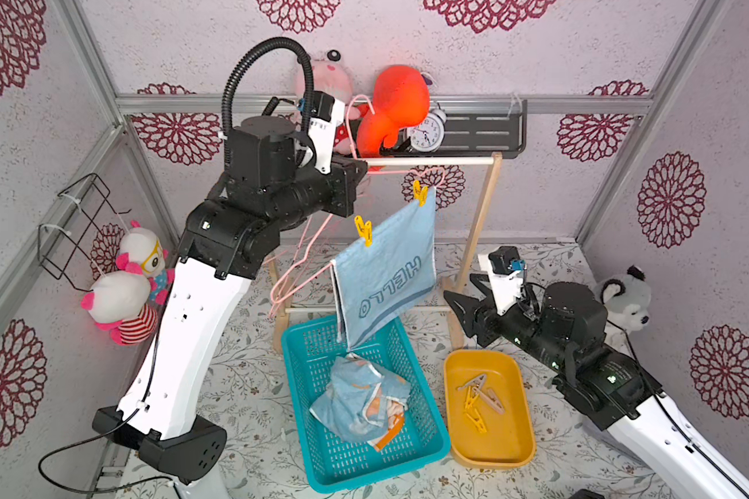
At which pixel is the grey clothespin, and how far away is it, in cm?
(477, 381), 94.9 cm
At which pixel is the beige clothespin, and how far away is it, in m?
(488, 395), 0.920 m
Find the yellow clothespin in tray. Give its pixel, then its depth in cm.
(474, 417), 89.3 cm
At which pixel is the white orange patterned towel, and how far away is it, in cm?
(396, 410), 89.1 cm
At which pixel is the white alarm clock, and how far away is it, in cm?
(427, 137), 91.9 cm
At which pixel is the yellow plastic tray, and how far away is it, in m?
(489, 410), 0.905 m
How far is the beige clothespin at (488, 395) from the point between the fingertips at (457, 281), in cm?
36.1
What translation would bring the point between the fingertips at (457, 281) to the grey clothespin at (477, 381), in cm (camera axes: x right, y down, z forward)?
10.5, 22.0, 26.5
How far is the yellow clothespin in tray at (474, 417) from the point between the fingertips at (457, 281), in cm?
36.2
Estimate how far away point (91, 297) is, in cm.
85.3
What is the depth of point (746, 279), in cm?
75.8
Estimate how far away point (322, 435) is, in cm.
88.3
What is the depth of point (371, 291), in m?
0.793
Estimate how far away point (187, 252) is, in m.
0.433
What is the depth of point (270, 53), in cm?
40.7
